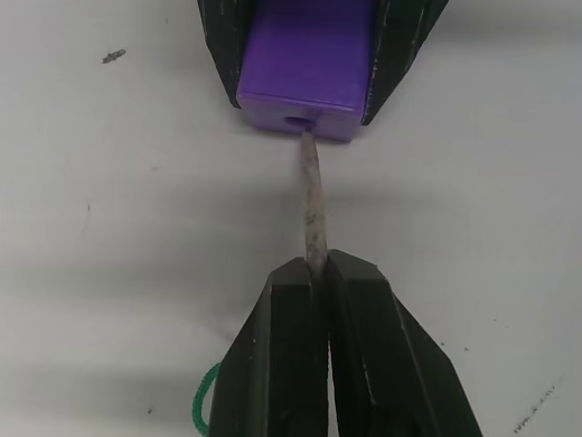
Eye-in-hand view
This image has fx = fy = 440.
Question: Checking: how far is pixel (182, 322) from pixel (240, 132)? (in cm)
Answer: 5.5

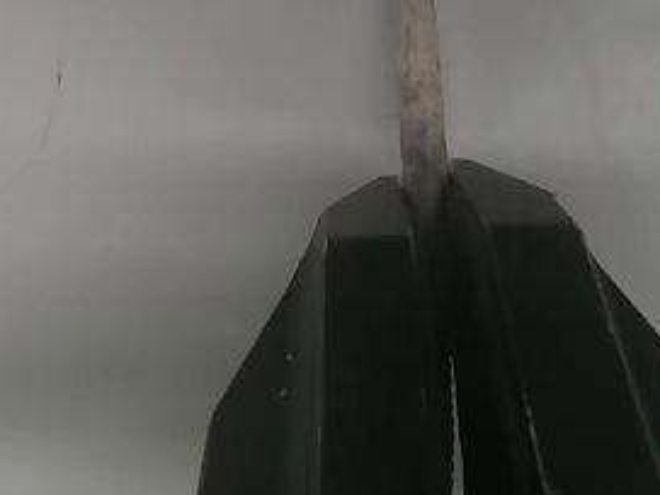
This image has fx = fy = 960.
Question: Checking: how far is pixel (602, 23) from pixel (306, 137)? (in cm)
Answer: 3.9

